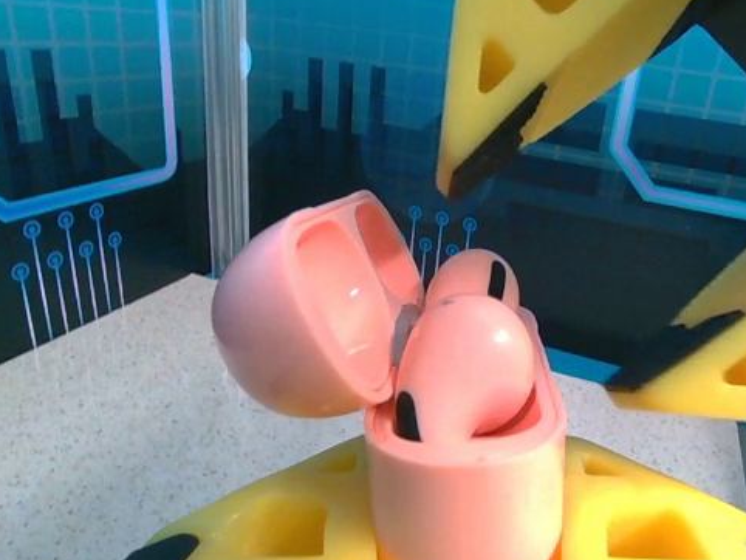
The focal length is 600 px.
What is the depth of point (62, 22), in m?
0.58
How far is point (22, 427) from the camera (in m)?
0.51
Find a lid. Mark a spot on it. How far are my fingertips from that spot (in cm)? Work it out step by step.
Where the fingertips would meet: pixel (470, 475), depth ≈ 9.3 cm
Lid: pixel (313, 294), depth ≈ 5.6 cm
Ahead = object depth - fingertip depth = 5.6 - 9.3 = -3.7 cm
Right of the fingertips ≈ -1.5 cm
Down from the fingertips ≈ -3.0 cm
Total distance = √(ahead² + right² + down²) = √((-3.7)² + (-1.5)² + (-3.0)²) = 5.0 cm
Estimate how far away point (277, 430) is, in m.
0.54
